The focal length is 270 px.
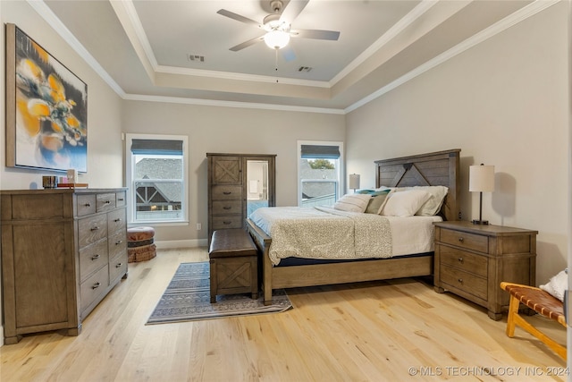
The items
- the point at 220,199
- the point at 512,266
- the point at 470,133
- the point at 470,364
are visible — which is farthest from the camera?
the point at 220,199

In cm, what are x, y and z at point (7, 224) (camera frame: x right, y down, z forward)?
(-198, 24, 194)

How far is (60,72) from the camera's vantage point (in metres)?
2.69

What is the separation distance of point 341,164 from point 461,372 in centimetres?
455

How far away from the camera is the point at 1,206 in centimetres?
191

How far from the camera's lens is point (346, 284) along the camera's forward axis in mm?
3195

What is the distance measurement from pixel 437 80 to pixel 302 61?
6.25ft

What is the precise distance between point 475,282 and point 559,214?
0.89m

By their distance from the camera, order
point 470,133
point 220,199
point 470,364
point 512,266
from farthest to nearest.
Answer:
1. point 220,199
2. point 470,133
3. point 512,266
4. point 470,364

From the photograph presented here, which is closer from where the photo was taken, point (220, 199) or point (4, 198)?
point (4, 198)

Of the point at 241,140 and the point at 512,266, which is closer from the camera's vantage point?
the point at 512,266

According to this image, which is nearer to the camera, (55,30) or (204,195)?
(55,30)

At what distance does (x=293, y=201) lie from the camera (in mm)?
5613

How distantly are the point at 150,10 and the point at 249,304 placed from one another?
3.25 metres

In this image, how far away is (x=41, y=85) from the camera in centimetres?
239

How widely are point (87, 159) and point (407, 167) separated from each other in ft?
13.9

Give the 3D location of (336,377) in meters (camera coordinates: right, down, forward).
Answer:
(0.30, 1.12, 1.63)

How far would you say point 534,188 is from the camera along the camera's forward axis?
250 cm

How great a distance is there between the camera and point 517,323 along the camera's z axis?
2.03 meters

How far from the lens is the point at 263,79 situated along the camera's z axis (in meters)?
4.73

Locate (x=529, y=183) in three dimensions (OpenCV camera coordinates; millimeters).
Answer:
(2269, -67, 2535)

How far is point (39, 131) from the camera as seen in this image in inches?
93.0

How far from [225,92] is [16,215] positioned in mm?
3396
